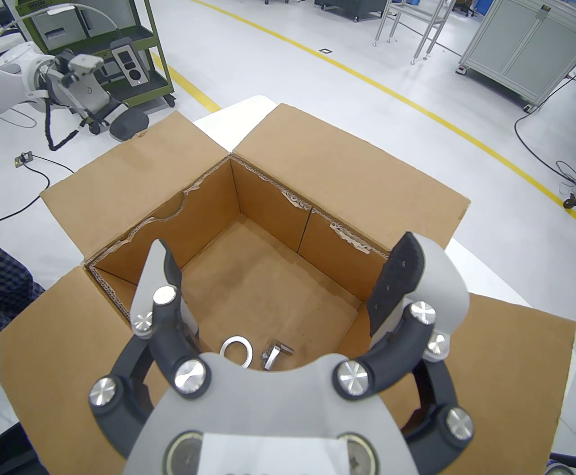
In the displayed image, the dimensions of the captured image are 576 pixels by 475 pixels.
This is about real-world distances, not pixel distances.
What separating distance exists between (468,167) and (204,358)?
2.117 meters

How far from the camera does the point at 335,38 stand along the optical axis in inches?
99.53

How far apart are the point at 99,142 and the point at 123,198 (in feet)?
5.174

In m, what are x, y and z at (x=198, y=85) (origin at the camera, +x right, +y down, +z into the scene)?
(-0.677, -1.192, 1.773)

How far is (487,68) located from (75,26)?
3.579m

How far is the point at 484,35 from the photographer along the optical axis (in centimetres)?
186.1

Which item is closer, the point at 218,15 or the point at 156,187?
the point at 156,187

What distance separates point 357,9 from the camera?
2806mm

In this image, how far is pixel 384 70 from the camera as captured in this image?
2187mm

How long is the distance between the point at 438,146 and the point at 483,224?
2.343ft

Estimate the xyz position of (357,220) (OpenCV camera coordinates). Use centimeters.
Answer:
(9.7, -0.7, 26.3)

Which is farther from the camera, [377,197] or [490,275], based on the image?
[490,275]

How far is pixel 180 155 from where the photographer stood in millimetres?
310

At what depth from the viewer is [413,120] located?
1.756m

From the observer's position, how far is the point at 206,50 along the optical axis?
2.098m

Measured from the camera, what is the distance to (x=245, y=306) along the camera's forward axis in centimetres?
36.3

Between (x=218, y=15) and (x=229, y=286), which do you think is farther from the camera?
(x=218, y=15)
